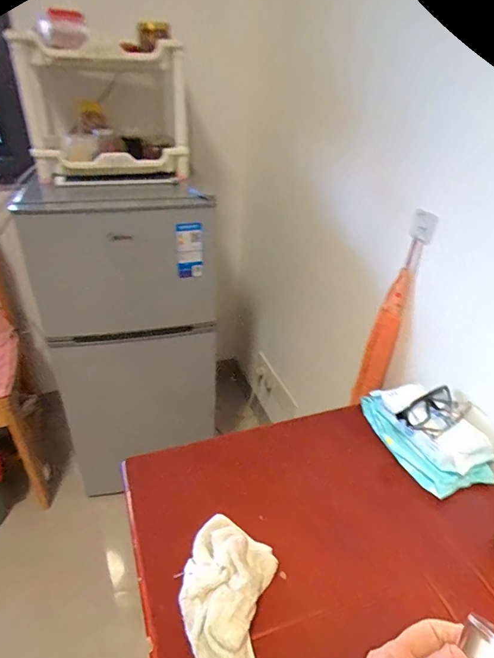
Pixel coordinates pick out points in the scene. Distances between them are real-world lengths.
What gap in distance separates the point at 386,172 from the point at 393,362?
4.690 ft

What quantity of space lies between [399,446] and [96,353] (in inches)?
47.35

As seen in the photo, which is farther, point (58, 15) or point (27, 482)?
point (27, 482)

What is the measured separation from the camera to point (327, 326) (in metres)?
2.306

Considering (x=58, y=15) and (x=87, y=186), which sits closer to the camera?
(x=58, y=15)

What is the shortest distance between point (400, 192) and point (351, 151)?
1.045 ft

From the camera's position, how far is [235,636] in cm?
45.4

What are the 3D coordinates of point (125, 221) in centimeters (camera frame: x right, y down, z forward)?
(-33.8, -29.7, 116.0)

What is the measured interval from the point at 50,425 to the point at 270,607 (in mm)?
1426

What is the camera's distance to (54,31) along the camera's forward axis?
987mm

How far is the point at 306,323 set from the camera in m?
2.332

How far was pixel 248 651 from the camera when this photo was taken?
0.453 meters

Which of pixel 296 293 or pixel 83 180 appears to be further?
pixel 296 293

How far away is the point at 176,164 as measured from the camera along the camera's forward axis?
1236mm

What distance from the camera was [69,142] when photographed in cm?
126.4

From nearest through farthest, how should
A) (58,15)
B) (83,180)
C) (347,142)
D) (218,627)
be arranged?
(218,627)
(58,15)
(83,180)
(347,142)

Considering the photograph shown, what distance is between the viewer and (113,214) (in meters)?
1.125

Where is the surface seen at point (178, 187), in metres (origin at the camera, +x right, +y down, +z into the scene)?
(-0.202, -0.417, 1.246)

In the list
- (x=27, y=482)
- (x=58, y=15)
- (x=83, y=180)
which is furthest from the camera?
(x=27, y=482)

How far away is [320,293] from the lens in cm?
225.9

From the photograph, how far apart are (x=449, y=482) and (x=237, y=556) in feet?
1.196

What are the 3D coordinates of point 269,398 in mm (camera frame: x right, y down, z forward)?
(92, 283, 1682)

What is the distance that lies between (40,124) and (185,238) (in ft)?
1.941
